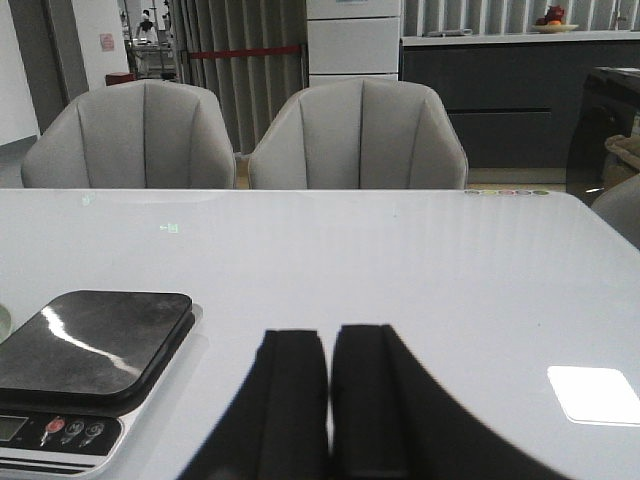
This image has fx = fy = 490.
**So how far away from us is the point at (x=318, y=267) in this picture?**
60.1 cm

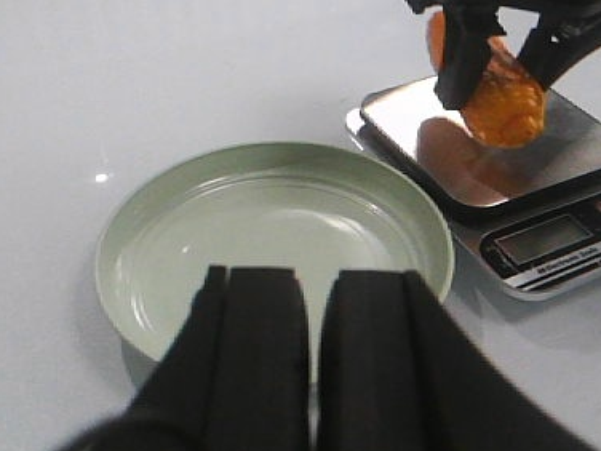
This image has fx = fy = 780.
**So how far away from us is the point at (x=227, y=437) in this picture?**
8.1 cm

